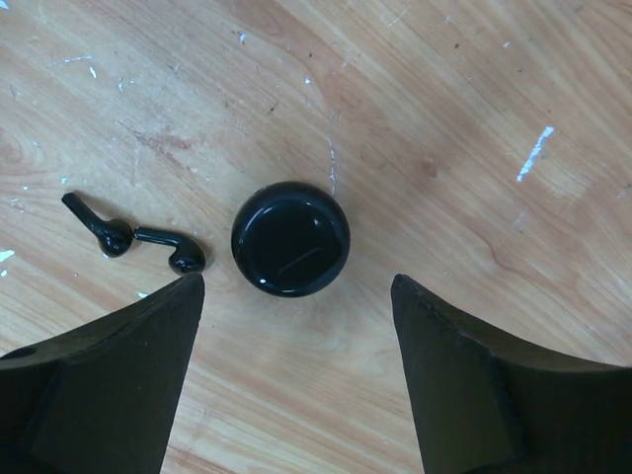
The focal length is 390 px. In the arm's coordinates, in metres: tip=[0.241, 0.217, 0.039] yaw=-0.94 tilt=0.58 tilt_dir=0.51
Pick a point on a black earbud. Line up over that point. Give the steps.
Black earbud: pixel (188, 259)
Where the gripper would land: (295, 276)
Gap right in the image ~ -0.045 m
Gap up in the image ~ 0.004 m
Image right, in the arm's axes = (cos(yaw), sin(yaw)) = (cos(-0.94), sin(-0.94)) = (0.590, -0.808)
Image up, in the arm's axes = (-sin(yaw), cos(yaw)) = (0.808, 0.590)
Move = gap right * image right + gap up * image up = -0.045 * (0.590, -0.808) + 0.004 * (0.808, 0.590) = (-0.023, 0.039) m
New position = tip + move = (0.241, 0.217) + (-0.023, 0.039) = (0.218, 0.256) m
Length of the move = sqrt((-0.023)**2 + 0.039**2) = 0.045 m
Lined up before the move (within 0.02 m)? 0.045 >= 0.02, so no
